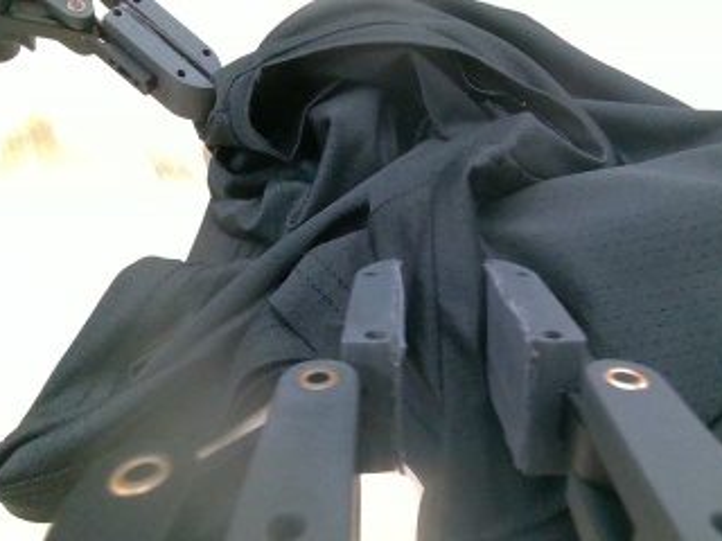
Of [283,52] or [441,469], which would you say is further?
[283,52]

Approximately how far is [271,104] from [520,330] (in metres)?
0.120

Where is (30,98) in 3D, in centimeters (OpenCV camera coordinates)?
(-18.8, -9.9, 29.3)

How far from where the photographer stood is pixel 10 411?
169 millimetres

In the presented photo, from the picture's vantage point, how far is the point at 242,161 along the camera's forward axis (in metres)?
0.172

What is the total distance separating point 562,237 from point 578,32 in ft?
0.597

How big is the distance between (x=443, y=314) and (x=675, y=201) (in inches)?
2.33

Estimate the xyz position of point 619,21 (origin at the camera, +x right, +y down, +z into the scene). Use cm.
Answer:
(13.2, -12.7, 23.9)

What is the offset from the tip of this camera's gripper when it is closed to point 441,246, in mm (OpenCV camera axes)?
(2, -14, 8)

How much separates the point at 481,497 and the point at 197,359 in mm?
68

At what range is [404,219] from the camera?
13.0 cm

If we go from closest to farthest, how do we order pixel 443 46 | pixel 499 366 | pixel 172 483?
pixel 172 483 < pixel 499 366 < pixel 443 46

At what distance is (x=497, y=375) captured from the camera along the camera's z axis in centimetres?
9.2

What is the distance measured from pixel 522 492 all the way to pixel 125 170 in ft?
0.730

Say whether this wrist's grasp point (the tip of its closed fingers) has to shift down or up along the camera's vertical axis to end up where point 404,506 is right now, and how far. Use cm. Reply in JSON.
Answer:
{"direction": "down", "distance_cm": 4.4}

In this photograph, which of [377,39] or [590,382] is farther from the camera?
[377,39]

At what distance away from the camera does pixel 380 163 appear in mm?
154

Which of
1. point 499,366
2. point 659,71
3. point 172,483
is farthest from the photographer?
point 659,71

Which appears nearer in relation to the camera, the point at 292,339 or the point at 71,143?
the point at 292,339

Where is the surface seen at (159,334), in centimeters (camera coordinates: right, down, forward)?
(-5.7, 1.8, 14.4)

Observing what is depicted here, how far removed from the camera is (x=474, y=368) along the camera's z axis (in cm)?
10.1

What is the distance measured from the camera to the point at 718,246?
96 mm

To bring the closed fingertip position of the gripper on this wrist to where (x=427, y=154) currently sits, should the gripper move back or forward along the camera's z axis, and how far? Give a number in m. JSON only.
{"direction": "forward", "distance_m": 0.034}

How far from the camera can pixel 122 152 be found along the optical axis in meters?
0.247

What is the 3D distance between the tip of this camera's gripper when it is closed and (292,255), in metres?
0.046

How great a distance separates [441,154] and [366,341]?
8.4 centimetres

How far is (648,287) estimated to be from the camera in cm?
9.7
